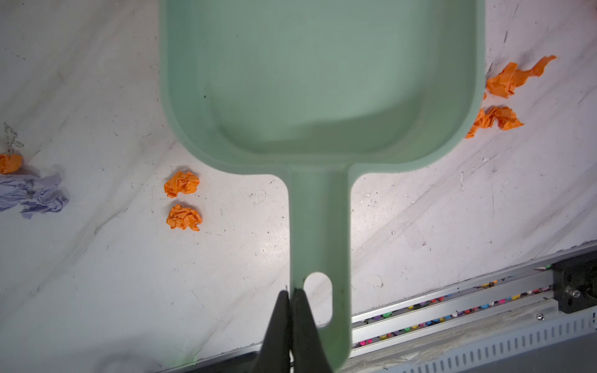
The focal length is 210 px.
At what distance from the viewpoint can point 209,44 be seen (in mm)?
114

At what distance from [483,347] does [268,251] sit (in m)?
0.331

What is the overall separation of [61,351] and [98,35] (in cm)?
34.9

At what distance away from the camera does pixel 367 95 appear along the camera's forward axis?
4.57 inches

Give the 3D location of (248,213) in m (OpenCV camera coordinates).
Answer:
(-0.052, 0.032, 0.244)

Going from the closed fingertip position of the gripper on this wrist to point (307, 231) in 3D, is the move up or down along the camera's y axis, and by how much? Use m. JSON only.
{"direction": "up", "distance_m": 0.032}

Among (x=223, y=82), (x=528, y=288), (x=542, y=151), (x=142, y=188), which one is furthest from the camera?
(x=528, y=288)

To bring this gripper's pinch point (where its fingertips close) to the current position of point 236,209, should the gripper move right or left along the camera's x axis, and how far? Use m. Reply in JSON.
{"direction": "left", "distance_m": 0.065}

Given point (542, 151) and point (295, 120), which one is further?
point (542, 151)

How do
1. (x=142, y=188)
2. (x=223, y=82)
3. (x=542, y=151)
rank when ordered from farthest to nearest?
(x=542, y=151) > (x=142, y=188) > (x=223, y=82)

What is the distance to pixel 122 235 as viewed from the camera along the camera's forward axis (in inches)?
9.46

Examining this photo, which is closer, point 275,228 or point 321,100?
point 321,100

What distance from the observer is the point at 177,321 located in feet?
0.862

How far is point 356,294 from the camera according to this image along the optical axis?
0.270 m

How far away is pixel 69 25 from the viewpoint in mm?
203

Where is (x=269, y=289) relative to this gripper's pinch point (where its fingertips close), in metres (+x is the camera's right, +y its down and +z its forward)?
(-0.029, 0.072, 0.168)

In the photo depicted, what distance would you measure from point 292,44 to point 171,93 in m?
0.066

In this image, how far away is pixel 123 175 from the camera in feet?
0.753

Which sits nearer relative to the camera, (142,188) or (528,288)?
(142,188)

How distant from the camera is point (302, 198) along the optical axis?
0.091 metres

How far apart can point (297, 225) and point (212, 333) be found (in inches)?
10.39

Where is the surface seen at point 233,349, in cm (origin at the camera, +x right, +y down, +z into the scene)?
(-7.9, 20.3, 27.5)

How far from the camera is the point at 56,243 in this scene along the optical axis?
0.238 m

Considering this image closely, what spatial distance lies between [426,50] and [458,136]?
0.050 meters

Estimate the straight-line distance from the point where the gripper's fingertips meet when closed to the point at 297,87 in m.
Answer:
0.104

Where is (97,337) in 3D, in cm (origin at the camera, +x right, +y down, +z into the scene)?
(-24.3, 17.8, 26.0)

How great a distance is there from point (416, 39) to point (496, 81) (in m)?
0.199
